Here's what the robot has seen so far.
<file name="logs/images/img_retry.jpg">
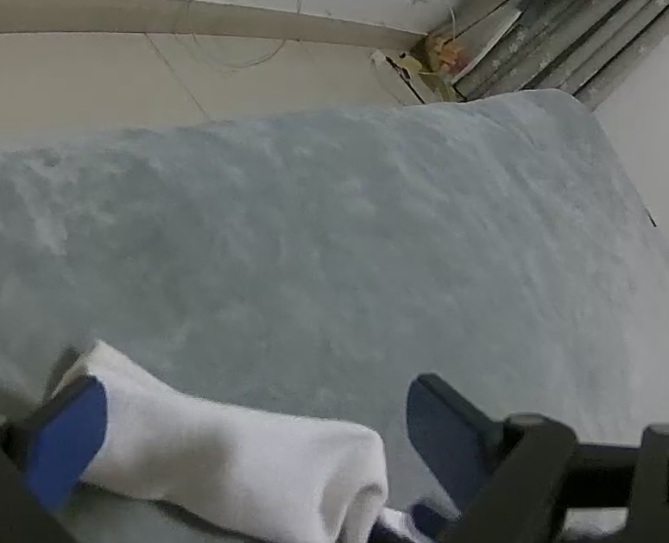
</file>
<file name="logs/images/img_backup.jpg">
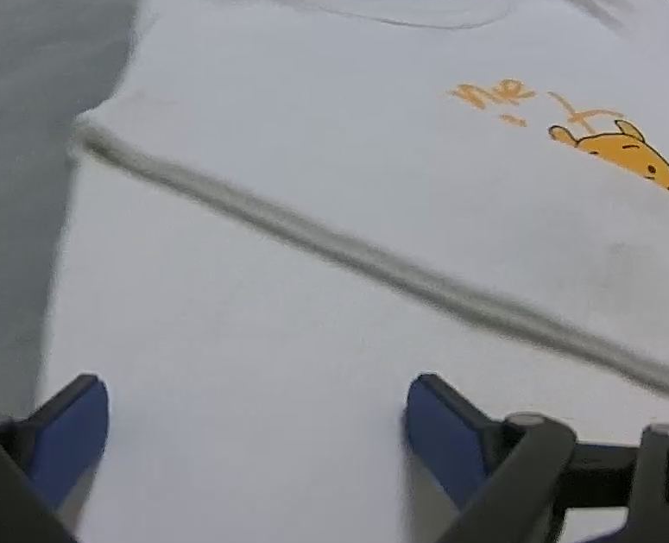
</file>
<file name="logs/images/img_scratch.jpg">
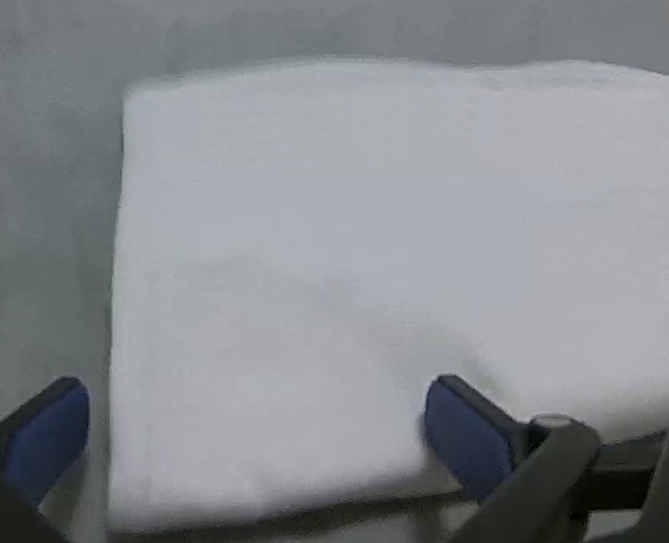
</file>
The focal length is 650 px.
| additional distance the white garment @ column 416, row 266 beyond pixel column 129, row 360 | 0.040 m. |
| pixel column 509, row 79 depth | 0.342 m. |
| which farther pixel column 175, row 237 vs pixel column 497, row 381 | Pixel column 175, row 237. |
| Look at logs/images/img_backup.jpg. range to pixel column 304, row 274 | 0.198 m. |
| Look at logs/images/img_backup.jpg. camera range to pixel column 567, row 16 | 0.356 m. |
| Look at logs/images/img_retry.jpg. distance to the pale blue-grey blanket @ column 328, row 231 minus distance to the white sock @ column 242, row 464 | 0.179 m. |
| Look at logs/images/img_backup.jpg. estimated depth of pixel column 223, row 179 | 0.217 m. |
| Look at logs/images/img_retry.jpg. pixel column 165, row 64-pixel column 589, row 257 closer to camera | Pixel column 589, row 257. |
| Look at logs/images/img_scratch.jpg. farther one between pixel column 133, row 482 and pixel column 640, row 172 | Pixel column 640, row 172. |
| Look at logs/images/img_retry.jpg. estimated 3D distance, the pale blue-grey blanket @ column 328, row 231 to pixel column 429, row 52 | 2.120 m. |
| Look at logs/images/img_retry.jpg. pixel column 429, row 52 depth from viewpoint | 2.297 m. |
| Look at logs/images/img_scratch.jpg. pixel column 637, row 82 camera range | 0.364 m. |
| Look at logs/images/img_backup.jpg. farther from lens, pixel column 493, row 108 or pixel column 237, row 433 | Pixel column 493, row 108. |
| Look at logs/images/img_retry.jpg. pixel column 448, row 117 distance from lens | 0.645 m. |
